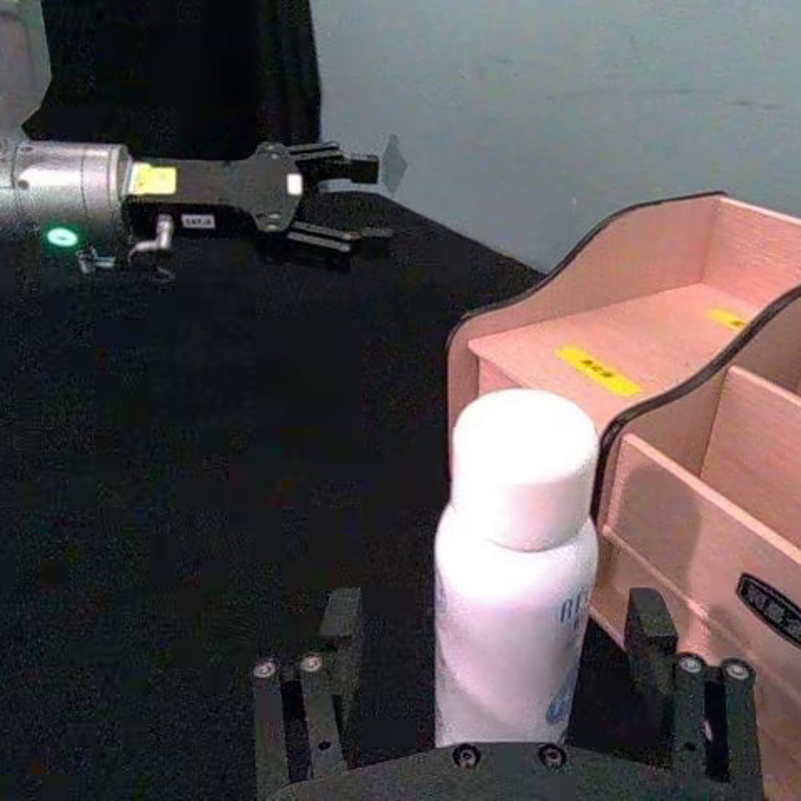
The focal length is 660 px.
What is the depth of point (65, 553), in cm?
31.2
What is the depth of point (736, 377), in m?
0.269
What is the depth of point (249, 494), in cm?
35.4
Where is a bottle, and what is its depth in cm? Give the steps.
Location: (514, 538)
Opposite edges: (436, 568), (596, 568)
Apparent size = 596 - 436 = 160 px
Actual size: about 4.1 cm
Depth = focal length * actual size / apparent size = 660 * 4.1 / 160 = 16.9 cm
